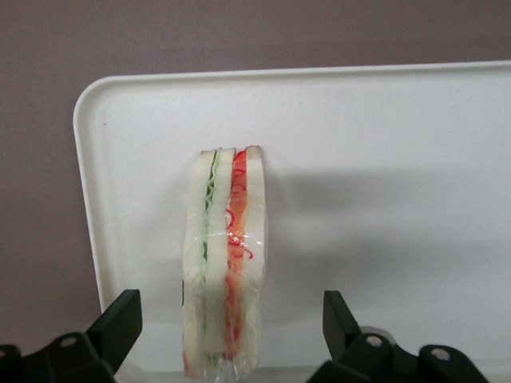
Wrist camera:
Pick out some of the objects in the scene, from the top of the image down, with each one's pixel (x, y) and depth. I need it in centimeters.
- white tray: [389, 188]; 24.1 cm
- wrapped sandwich: [223, 256]; 17.4 cm

